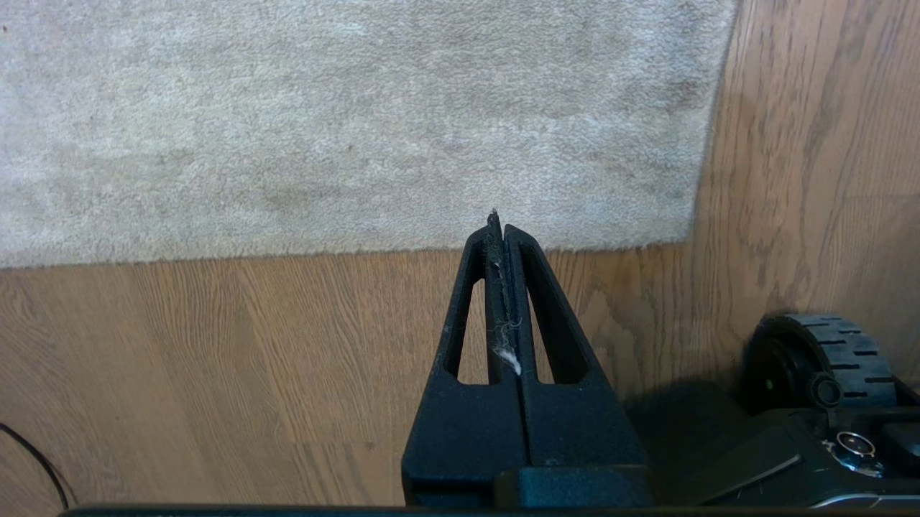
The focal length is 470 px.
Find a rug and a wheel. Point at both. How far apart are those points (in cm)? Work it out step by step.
Rug: at (250, 128), depth ≈ 44.4 cm
Wheel: at (806, 347), depth ≈ 45.3 cm
Offset across the image ≈ 58.1 cm
Depth offset = 45.3 - 44.4 = 0.9 cm
Straight-line distance = √(offset across the image² + depth offset²) = √(58.1² + 0.9²) = 58.1 cm
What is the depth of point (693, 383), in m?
0.570
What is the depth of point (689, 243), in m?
0.492
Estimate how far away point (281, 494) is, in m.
0.676
